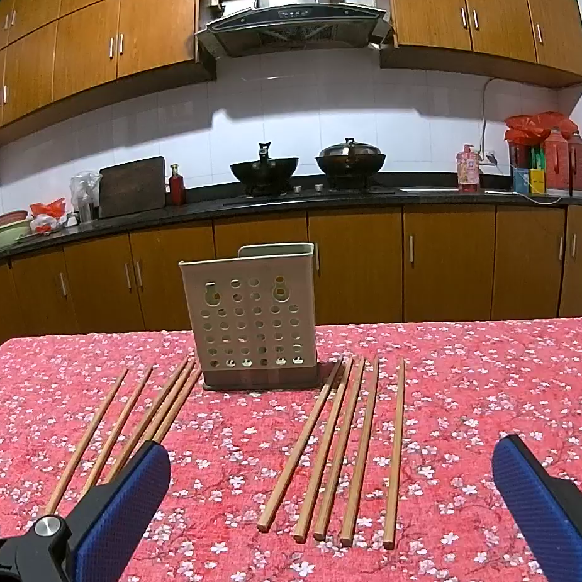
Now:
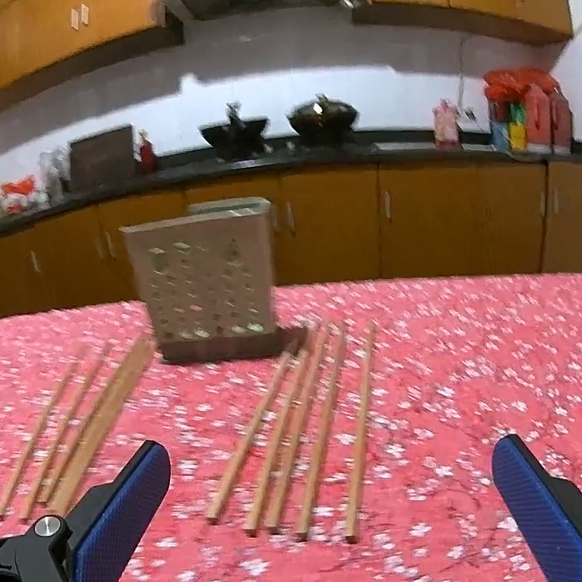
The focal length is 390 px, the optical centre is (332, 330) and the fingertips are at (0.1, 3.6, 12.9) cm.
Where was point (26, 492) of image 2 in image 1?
[71, 499]
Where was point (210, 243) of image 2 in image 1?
[260, 280]
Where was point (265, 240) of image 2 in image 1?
[311, 280]
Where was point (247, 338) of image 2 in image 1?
[289, 370]
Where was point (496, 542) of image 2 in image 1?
[516, 550]
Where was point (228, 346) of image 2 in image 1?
[271, 377]
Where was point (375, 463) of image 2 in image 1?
[409, 482]
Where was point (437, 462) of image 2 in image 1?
[464, 482]
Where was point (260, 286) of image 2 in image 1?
[305, 323]
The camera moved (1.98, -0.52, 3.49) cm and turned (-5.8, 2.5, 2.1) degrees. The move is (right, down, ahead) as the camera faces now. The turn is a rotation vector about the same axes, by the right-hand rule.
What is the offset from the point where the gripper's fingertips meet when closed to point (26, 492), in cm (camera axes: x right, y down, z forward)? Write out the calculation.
Same point in image 1: (71, 499)
Lens distortion: too large to triangulate
Estimated depth ≈ 20.9 cm
Right of the camera ≈ -23.5 cm
Down from the camera ≈ 12.5 cm
Offset = (right, down, depth) − fingertips = (-23.5, 12.5, 20.9) − (0.1, 3.6, 12.9) = (-23.6, 8.9, 8.0) cm
Between the fingers? no
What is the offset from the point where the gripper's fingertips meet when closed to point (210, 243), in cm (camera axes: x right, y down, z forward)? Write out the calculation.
Same point in image 1: (260, 280)
Lens distortion: too large to triangulate
Estimated depth ≈ 31.9 cm
Right of the camera ≈ -10.5 cm
Down from the camera ≈ -7.5 cm
Offset = (right, down, depth) − fingertips = (-10.5, -7.5, 31.9) − (0.1, 3.6, 12.9) = (-10.6, -11.1, 19.0) cm
Between the fingers? no
